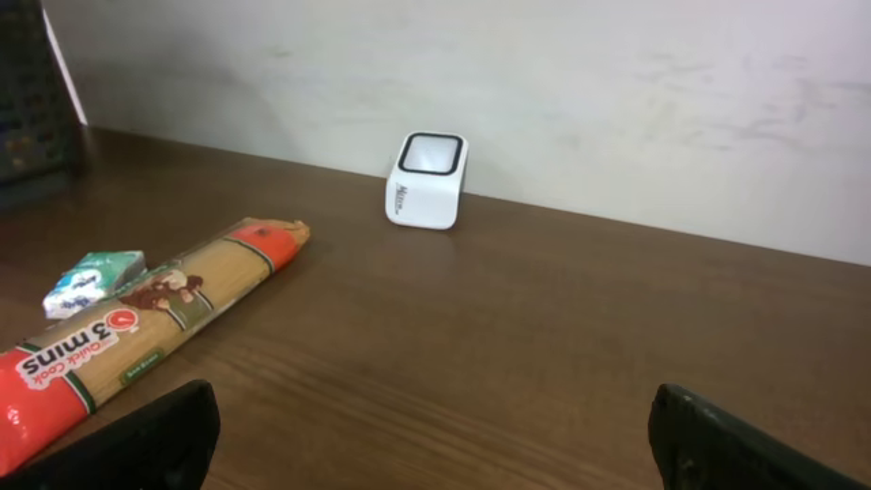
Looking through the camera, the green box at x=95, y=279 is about 37 cm away.
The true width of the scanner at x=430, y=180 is 9 cm.
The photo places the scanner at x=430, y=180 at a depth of 53 cm.
